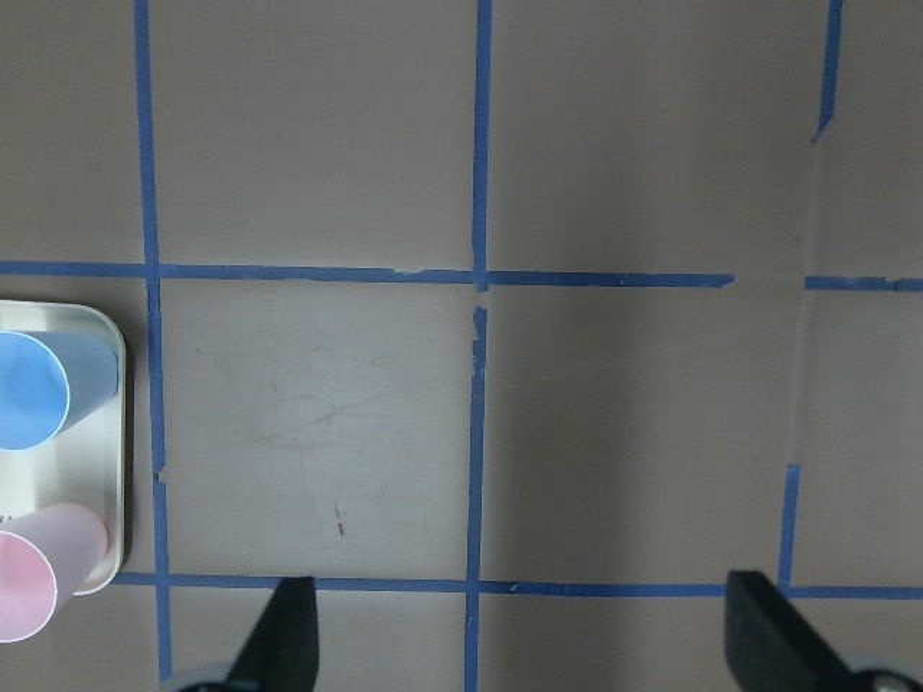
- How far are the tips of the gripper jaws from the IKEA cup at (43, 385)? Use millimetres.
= 446
